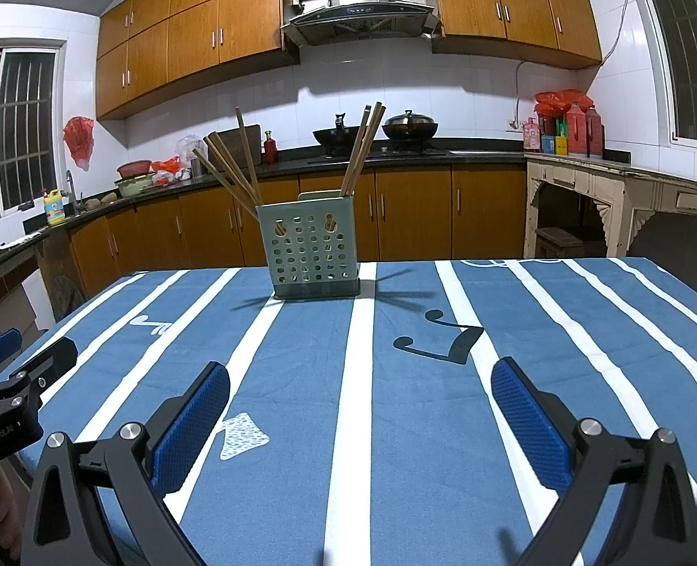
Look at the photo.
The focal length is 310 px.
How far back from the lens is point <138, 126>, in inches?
Looks like 78.7 inches.
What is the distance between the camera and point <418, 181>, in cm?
146.7 centimeters or so.
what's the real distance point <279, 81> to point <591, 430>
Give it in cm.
I get 231.9 centimeters.
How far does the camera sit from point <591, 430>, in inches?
Approximately 2.3 inches.
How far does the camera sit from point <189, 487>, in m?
0.181 meters, roughly.
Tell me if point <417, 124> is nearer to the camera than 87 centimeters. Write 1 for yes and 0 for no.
0
